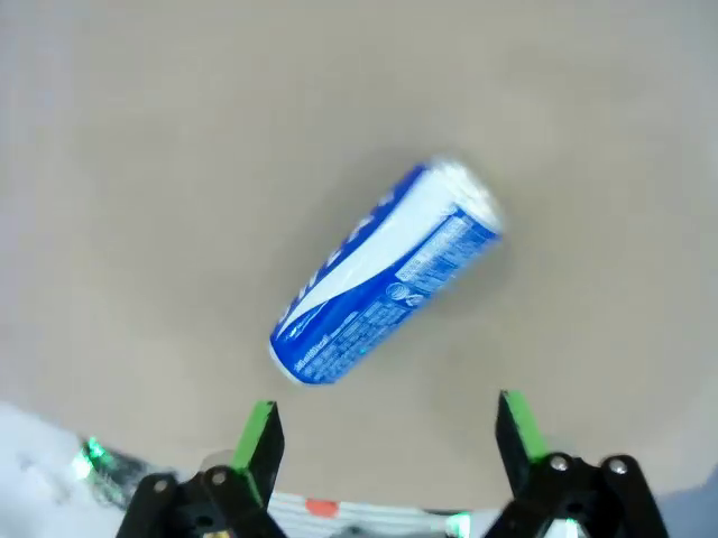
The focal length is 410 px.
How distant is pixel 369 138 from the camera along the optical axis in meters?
0.19

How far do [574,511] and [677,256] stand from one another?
0.16 meters

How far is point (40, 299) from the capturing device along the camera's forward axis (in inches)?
12.51

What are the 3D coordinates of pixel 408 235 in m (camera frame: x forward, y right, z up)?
(0.161, 0.018, 0.017)

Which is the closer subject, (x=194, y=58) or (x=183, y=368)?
(x=194, y=58)

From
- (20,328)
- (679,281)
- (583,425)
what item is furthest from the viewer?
(20,328)

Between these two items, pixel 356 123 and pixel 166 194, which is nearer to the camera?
pixel 356 123

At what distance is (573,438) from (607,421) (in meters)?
0.03

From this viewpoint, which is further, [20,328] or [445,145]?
[20,328]

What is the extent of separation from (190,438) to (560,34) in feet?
1.32

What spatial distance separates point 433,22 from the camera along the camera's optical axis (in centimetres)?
15.8

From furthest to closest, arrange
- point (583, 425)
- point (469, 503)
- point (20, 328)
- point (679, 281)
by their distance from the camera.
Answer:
point (20, 328)
point (469, 503)
point (583, 425)
point (679, 281)

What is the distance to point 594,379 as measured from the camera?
0.21 m

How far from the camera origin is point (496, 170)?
0.18 meters

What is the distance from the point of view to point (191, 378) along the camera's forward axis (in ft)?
0.96

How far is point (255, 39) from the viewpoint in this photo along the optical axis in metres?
0.18

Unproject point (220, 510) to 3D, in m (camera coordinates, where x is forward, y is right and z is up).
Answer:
(0.078, -0.033, -0.053)

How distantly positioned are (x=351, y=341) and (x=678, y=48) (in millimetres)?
216

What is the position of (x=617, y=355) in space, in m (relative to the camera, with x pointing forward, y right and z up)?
(0.201, 0.146, -0.045)

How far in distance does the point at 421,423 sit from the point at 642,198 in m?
0.19

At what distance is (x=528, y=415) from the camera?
0.11 meters

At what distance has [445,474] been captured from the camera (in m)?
0.27

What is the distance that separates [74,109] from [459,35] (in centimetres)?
25.9
